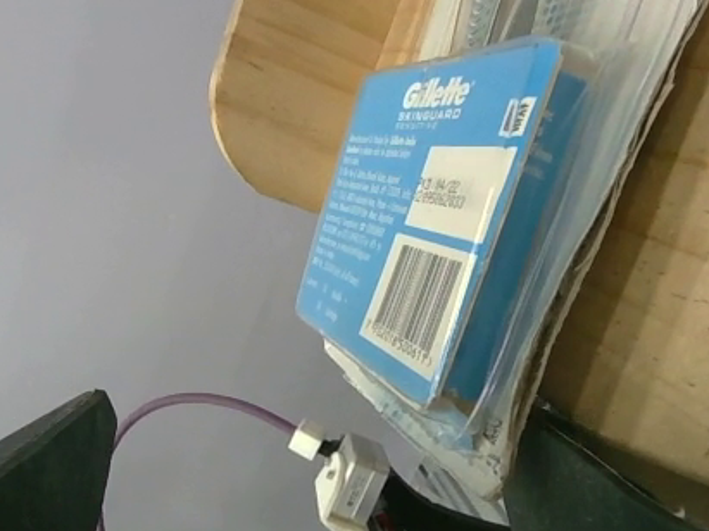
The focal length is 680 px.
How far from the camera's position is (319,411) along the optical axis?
78.8 cm

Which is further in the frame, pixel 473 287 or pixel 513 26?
pixel 513 26

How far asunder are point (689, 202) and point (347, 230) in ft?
0.268

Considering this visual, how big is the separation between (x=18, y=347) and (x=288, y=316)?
27.6cm

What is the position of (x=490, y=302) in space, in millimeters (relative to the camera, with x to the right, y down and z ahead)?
(24, 7, 120)

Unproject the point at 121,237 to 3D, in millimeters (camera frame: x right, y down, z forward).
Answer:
(-222, -27, 633)

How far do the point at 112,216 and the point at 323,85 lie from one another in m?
0.437

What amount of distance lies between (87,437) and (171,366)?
602 mm

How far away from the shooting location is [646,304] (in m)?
0.116

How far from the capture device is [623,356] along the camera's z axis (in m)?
0.117

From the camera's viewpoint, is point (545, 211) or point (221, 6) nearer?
point (545, 211)

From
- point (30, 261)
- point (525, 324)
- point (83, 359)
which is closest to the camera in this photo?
point (525, 324)

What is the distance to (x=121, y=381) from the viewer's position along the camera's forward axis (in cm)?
69.1

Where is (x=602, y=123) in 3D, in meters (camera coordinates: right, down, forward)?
(0.041, -0.024, 0.118)

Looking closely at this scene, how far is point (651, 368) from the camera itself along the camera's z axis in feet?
0.365

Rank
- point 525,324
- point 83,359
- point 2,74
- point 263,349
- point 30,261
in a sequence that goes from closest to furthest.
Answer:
point 525,324, point 2,74, point 30,261, point 83,359, point 263,349

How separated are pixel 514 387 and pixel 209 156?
1.799ft

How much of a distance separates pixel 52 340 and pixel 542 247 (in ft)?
2.075

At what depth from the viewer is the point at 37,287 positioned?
2.050ft

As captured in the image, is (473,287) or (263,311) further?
(263,311)

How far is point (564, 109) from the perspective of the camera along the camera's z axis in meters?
0.119

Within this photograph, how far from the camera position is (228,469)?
30.92 inches

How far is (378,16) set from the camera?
9.45 inches
